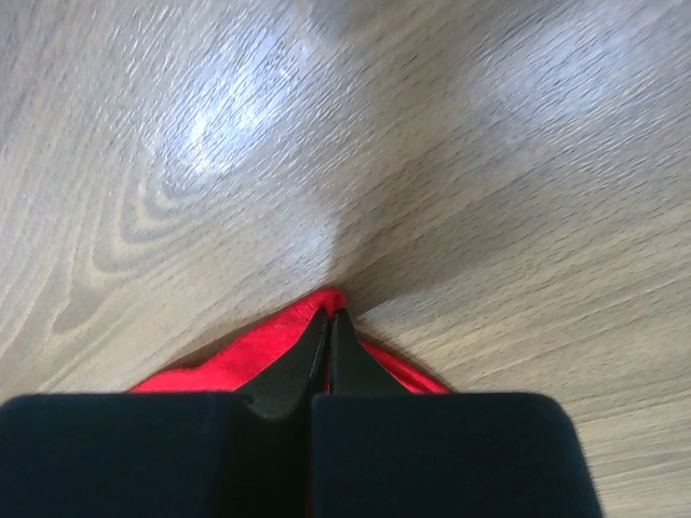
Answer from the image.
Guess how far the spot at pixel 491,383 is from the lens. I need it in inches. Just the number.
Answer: 6.4
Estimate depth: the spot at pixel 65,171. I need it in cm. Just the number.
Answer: 12.9
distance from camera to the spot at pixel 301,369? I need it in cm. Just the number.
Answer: 9.1
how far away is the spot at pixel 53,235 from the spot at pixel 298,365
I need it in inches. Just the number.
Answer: 4.4
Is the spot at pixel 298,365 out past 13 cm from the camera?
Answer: no
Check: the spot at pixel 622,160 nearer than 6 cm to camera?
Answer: no
